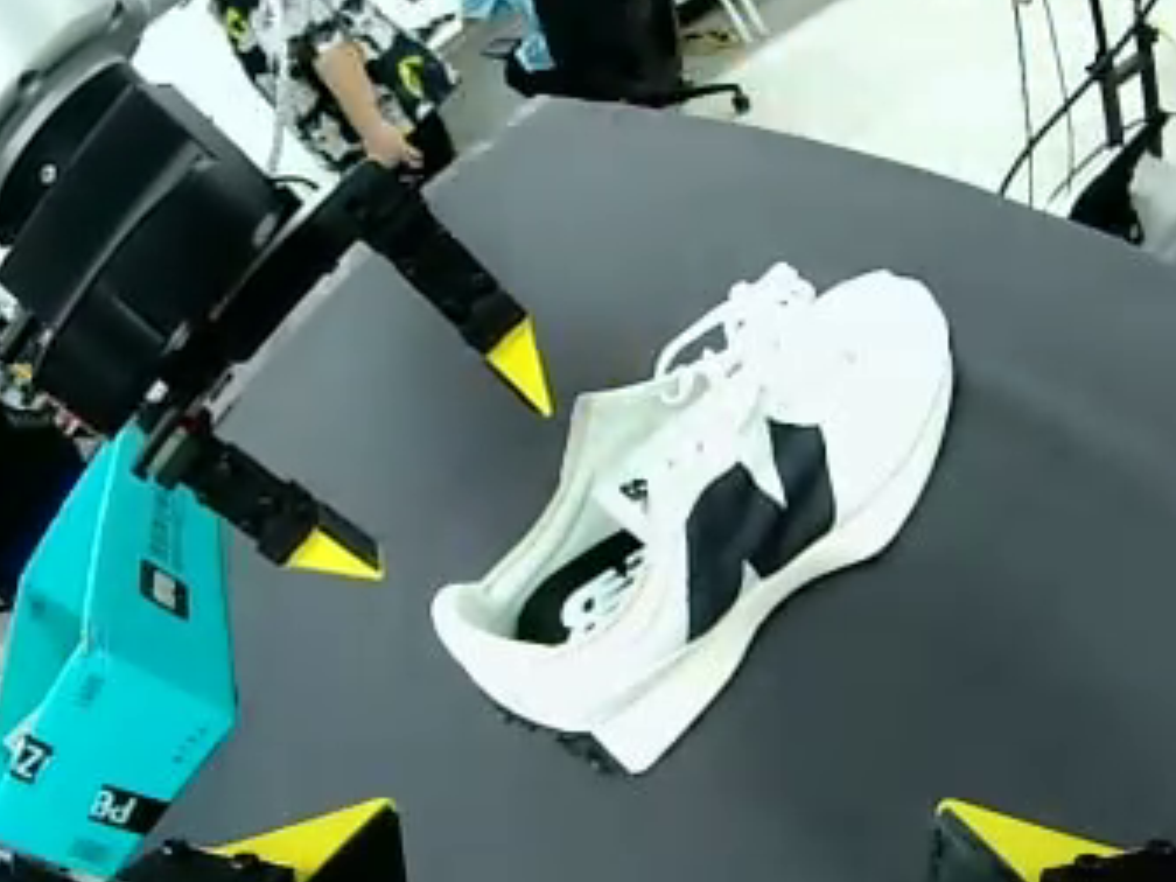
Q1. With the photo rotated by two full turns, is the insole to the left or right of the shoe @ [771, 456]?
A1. left

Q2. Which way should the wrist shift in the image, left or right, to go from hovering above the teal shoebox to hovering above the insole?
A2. right

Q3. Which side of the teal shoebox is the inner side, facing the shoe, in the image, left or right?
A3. right

